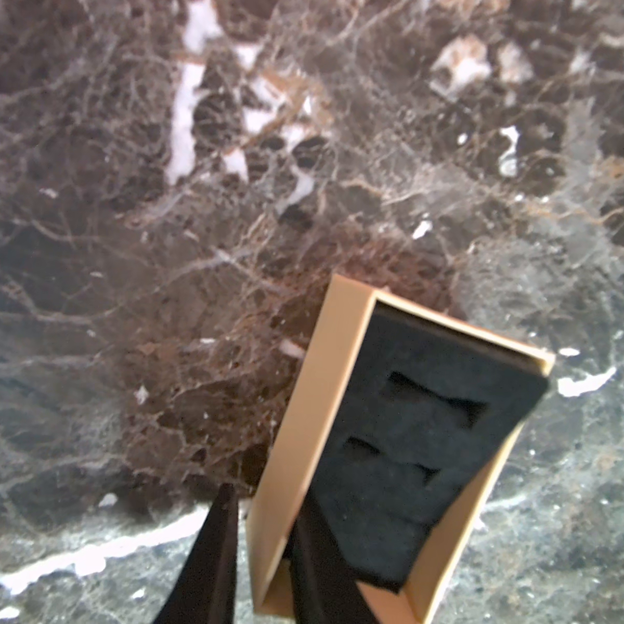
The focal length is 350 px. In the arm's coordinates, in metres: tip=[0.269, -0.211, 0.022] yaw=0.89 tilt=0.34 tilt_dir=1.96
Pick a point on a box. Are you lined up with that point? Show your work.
Box: pixel (423, 579)
Where the gripper would land: (260, 501)
Offset right in the picture: about 0.043 m
Offset up in the picture: about -0.020 m
Picture right, in the arm's axes = (cos(yaw), sin(yaw)) = (cos(0.89), sin(0.89)) = (0.629, 0.777)
Picture up, in the arm's axes = (-sin(yaw), cos(yaw)) = (-0.777, 0.629)
Move = offset right * picture right + offset up * picture up = 0.043 * (0.629, 0.777) + (-0.020) * (-0.777, 0.629) = (0.043, 0.021) m
Goal = tip + move = (0.269, -0.211) + (0.043, 0.021) = (0.312, -0.190) m
Length of the move = sqrt(0.043^2 + 0.021^2) = 0.048 m
Lined up (within 0.02 m)? 0.048 >= 0.02, so no
